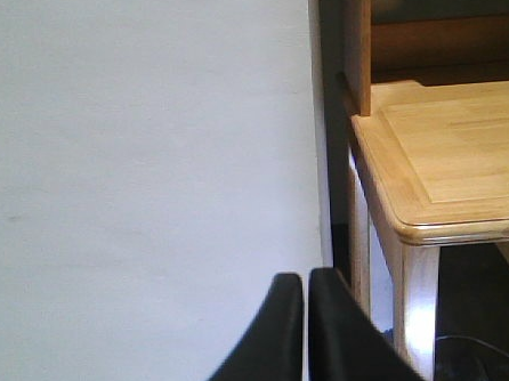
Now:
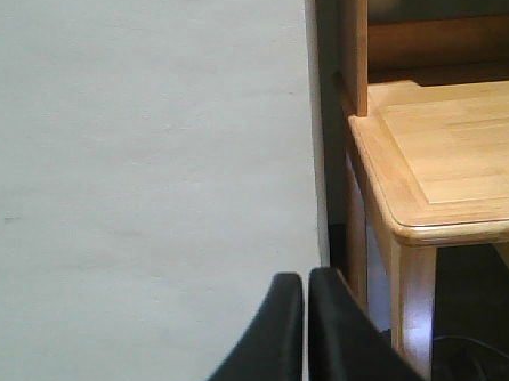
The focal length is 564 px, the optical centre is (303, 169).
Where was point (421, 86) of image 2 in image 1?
[424, 85]
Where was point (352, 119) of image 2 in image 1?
[355, 118]
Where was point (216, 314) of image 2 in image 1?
[219, 313]
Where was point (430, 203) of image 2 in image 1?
[433, 202]
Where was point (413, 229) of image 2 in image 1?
[416, 228]
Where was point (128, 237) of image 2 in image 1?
[131, 236]
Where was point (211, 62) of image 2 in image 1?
[215, 61]
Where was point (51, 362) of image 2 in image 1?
[55, 360]
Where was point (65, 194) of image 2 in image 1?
[69, 193]
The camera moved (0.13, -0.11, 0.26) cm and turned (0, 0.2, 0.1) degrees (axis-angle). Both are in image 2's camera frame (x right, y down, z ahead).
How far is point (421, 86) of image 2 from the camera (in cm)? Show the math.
Same point in image 1: (424, 85)
Lens distortion: small
With the camera's turn undone = (424, 85) rotated by (0, -0.2, -0.1) degrees = (422, 85)
Disparity in x = 422 - 421 = 1 px, too small to triangulate
Estimated depth ≈ 90.3 cm
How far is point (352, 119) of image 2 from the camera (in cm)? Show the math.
Same point in image 1: (355, 118)
Lens distortion: small
With the camera's turn undone = (355, 118) rotated by (0, -0.2, -0.1) degrees = (353, 118)
Disparity in x = 353 - 352 = 1 px, too small to triangulate
Estimated depth ≈ 80.5 cm
